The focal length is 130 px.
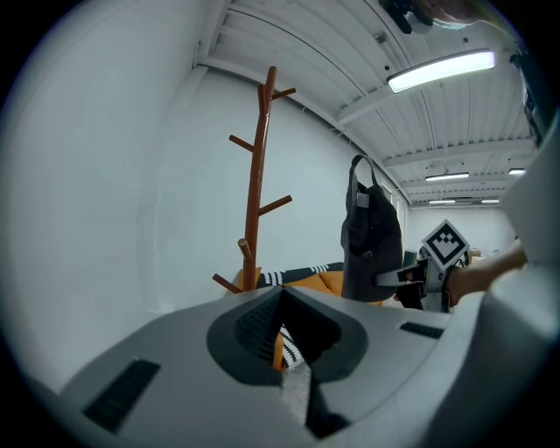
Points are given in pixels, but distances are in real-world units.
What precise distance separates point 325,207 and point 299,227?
0.466 m

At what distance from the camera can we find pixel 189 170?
87.1 centimetres

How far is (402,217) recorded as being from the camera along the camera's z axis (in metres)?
4.094

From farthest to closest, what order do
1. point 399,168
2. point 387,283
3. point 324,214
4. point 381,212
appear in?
point 399,168 → point 324,214 → point 381,212 → point 387,283

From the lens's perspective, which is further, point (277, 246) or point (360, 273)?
point (277, 246)

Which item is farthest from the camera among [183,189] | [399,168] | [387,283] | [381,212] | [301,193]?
[399,168]

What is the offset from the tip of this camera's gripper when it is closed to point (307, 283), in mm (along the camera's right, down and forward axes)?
(264, 552, 1144)

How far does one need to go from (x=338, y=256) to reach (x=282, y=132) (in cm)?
174.2

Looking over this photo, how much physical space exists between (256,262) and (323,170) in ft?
4.491

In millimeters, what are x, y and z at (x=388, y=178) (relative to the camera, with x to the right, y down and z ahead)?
(3056, -1303, 3010)

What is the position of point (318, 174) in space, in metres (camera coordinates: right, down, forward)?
(0.462, -0.613, 1.542)

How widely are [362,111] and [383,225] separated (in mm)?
1914

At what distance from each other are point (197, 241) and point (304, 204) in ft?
3.605

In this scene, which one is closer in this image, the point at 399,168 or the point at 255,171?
the point at 255,171

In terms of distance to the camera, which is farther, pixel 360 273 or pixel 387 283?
pixel 360 273

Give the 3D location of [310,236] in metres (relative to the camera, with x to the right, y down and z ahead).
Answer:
(0.339, 0.145, 1.487)

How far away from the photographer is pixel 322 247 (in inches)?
62.61

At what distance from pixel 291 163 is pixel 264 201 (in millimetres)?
544

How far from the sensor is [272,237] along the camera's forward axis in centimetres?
125.2

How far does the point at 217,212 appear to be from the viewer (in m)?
0.999

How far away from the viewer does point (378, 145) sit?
6.579 ft

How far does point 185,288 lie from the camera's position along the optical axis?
858 mm

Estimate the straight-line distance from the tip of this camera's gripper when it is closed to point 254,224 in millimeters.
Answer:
231

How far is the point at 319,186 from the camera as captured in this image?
1.555 metres

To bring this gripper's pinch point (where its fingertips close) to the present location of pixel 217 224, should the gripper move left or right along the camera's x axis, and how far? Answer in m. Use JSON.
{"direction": "left", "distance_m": 0.515}

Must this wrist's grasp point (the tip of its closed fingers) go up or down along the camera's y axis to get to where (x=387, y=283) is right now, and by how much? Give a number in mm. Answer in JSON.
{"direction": "down", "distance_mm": 62}

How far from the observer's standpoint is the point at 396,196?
12.242 ft
